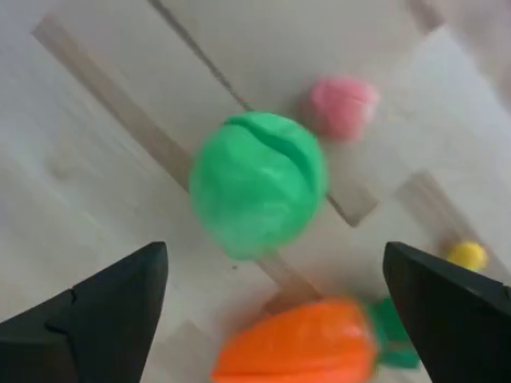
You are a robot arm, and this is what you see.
Q1. If the gripper is at the image centre, which way, left or right, must it move in the image to reach the pink ball @ (341, 106)? Answer in JSON.
A1. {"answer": "right"}

Q2. To put a marker next to the green ball @ (258, 182) on the side nearest the pink ball @ (341, 106), should it go on the right or left of the green ball @ (258, 182) in the photo? Answer in JSON.
A2. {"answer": "right"}

Q3. Scanning upward from the bottom edge of the image, which of the orange carrot or the green ball @ (258, 182) do you hit first? Answer in JSON.
A3. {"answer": "the orange carrot"}

